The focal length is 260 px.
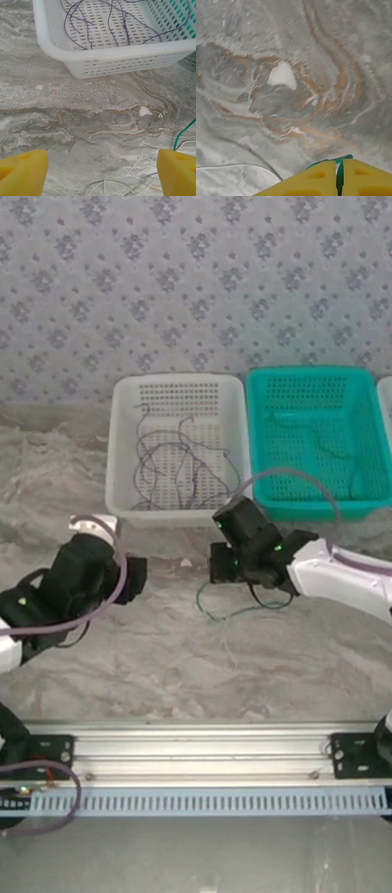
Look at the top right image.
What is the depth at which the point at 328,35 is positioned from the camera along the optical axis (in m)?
0.160

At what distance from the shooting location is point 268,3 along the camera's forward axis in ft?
0.589

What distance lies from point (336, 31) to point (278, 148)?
85 millimetres

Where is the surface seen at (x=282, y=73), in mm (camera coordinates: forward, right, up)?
(174, -7, 17)

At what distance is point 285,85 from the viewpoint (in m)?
0.173

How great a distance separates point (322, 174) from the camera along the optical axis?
0.274 feet

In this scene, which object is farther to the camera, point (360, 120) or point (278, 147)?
point (278, 147)

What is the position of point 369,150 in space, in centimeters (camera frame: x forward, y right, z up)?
(14.9, 4.5, -3.1)

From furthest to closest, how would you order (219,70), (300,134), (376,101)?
1. (219,70)
2. (300,134)
3. (376,101)

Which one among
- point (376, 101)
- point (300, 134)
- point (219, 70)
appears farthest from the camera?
point (219, 70)

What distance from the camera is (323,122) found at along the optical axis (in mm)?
161

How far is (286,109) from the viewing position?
0.172 m

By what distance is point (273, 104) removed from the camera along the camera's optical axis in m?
0.177

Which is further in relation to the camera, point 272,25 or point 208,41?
point 208,41

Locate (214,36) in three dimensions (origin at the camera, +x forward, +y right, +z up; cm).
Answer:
(19.9, -5.9, 4.6)

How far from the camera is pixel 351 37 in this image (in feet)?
0.505

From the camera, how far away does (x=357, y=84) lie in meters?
0.152

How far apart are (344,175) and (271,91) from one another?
0.351ft

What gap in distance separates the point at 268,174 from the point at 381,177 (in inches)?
4.48

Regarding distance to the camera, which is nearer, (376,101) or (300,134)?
(376,101)

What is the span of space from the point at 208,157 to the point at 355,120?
0.111m

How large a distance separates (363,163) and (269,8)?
0.432 ft

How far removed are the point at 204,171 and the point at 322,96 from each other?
0.340 ft
